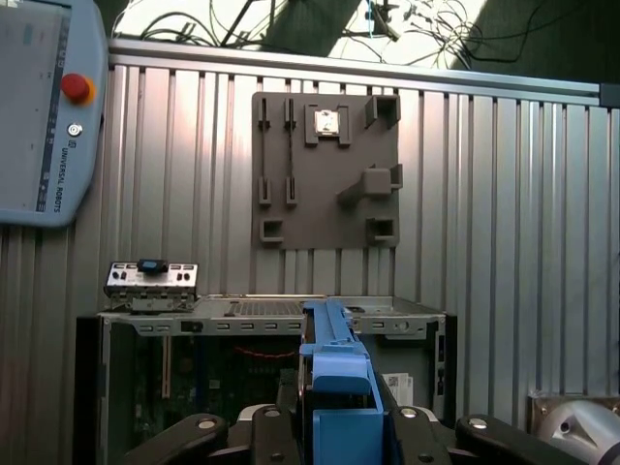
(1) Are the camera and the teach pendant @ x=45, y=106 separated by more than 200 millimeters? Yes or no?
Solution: yes
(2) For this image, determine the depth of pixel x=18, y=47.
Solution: Roughly 46.9 centimeters.
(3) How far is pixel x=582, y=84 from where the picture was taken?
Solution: Its depth is about 60.9 centimeters.
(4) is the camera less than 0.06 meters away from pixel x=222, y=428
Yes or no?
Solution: no
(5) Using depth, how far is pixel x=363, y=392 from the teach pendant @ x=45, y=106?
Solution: Close to 53.9 centimeters.
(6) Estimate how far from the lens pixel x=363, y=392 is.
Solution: Somewhere near 11.7 centimeters.
